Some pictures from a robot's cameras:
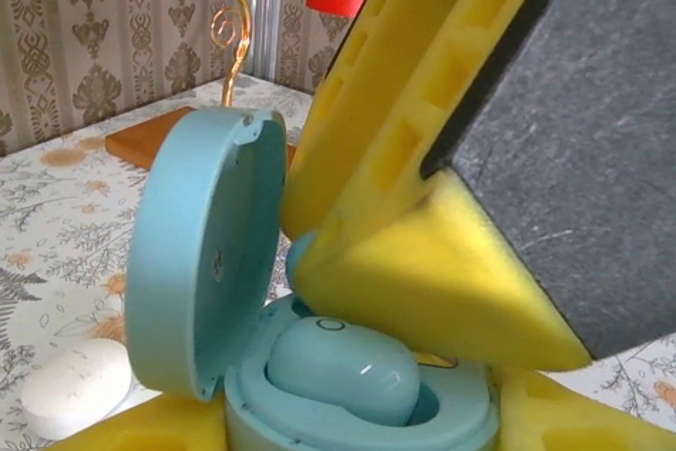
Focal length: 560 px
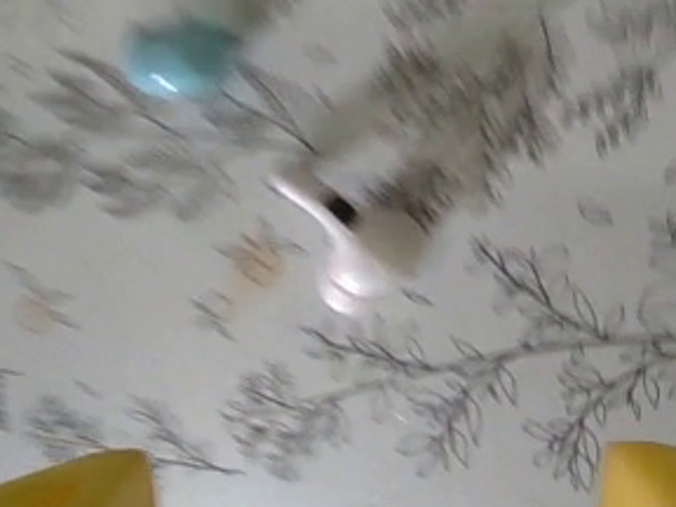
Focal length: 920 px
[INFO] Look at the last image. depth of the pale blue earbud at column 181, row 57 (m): 0.172
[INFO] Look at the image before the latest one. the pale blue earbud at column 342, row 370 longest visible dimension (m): 0.020
